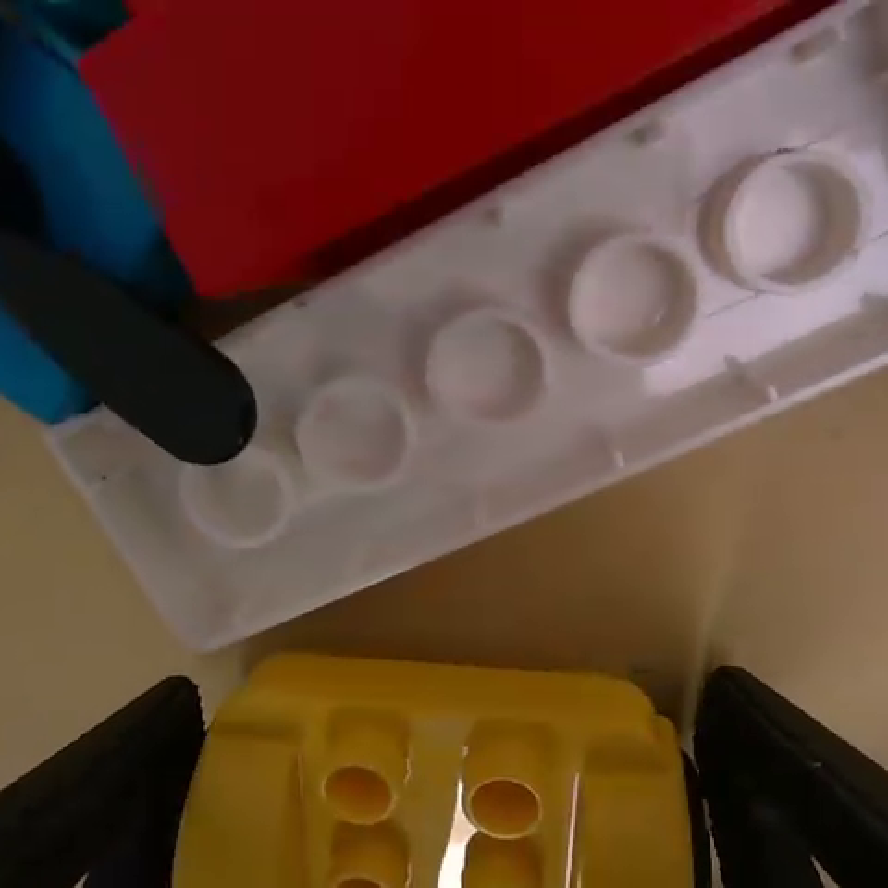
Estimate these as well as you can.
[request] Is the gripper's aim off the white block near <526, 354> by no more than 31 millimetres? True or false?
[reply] False.
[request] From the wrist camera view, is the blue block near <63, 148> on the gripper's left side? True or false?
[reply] True.
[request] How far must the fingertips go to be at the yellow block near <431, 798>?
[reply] ~15 millimetres.
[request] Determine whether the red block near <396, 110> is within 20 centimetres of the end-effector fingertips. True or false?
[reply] True.
